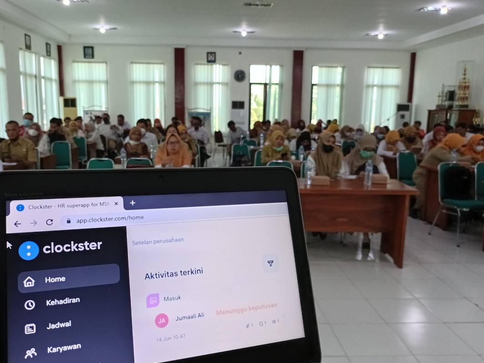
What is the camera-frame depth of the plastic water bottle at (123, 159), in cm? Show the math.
Opposite edges: (122, 147), (124, 168)
Real size parallel to the image plane ≈ 28.6 cm
Size in the image = √((124 - 122)² + (168 - 147)²) = 21 px
Focal length ≈ 410 px
Distance = focal length · real size / size in the image = 410 · 28.6 / 21 = 558.4 cm
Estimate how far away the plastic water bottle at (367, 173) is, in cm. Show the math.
Opposite edges: (370, 159), (366, 187)
Real size parallel to the image plane ≈ 28.0 cm
Size in the image = √((370 - 366)² + (187 - 159)²) = 28 px
Distance = focal length · real size / size in the image = 410 · 28.0 / 28 = 410.0 cm
